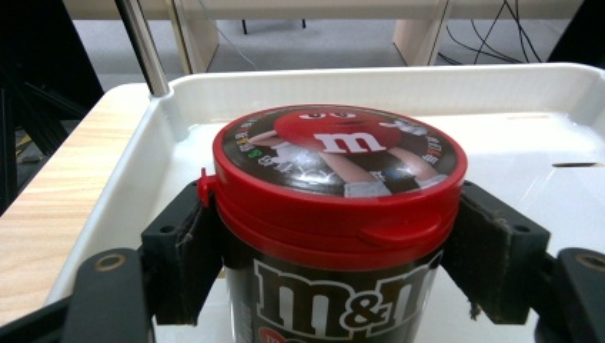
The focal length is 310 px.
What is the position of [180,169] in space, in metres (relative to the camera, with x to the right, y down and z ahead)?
(-0.080, -0.002, 0.202)

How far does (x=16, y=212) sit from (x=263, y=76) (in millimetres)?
205

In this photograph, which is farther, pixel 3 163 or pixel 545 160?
pixel 3 163

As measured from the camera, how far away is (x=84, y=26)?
7.099 feet

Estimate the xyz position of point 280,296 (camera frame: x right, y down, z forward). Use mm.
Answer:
(-5, 28, 69)

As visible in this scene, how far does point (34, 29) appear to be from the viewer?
91.0 centimetres

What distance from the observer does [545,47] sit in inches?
67.42

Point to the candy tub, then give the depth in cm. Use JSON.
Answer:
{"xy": [336, 215], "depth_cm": 5.7}

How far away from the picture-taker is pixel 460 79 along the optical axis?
227 millimetres

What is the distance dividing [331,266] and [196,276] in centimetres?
3.3

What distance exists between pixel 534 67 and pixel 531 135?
0.049 meters

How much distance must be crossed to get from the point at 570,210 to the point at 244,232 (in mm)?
201

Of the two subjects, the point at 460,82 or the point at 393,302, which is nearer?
the point at 393,302

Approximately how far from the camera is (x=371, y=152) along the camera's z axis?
0.075 metres

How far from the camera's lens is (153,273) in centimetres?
6.7

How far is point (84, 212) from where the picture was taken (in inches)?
8.84

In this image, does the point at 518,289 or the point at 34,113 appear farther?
the point at 34,113

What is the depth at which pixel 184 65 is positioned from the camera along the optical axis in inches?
59.12
